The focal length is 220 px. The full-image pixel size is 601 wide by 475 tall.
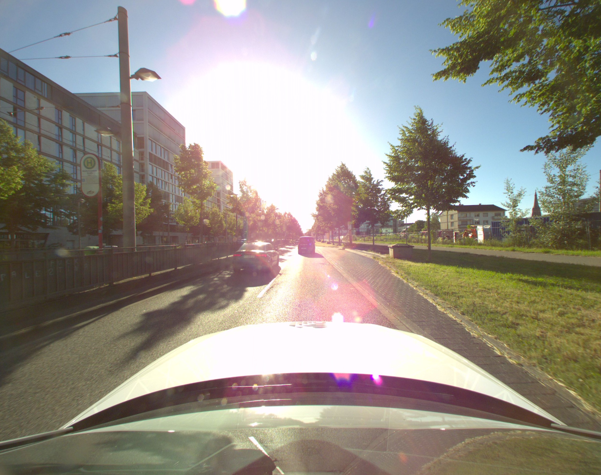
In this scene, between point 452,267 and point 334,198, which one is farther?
point 334,198

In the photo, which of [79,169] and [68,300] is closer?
[68,300]

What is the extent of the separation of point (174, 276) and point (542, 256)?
63.5 feet

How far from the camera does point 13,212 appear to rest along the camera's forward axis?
72.3 feet

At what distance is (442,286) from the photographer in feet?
20.3

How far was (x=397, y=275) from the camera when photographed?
8463 mm

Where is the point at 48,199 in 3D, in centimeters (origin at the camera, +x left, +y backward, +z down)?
(2700, -2370, -381)

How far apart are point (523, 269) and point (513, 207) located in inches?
561

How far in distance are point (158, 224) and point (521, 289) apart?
4733cm

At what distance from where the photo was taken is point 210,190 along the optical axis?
11.0m

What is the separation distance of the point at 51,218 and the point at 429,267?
3558cm

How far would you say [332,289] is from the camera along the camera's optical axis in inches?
262

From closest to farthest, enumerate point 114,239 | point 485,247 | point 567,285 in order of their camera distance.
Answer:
point 567,285 → point 485,247 → point 114,239

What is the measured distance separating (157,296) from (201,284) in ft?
5.53

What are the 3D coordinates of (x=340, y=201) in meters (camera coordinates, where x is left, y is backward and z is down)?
(-4.78, -30.00, -4.59)

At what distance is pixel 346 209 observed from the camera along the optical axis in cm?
2977

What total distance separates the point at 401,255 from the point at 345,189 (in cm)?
1794

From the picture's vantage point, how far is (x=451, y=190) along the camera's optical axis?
9795 millimetres

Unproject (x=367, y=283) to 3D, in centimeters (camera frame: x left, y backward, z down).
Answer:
(-207, -741, 153)

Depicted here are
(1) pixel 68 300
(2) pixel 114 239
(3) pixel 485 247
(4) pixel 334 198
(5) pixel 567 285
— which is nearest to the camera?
(1) pixel 68 300

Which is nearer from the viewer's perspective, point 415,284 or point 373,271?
point 415,284

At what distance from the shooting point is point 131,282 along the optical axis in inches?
248

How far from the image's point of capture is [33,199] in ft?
73.5
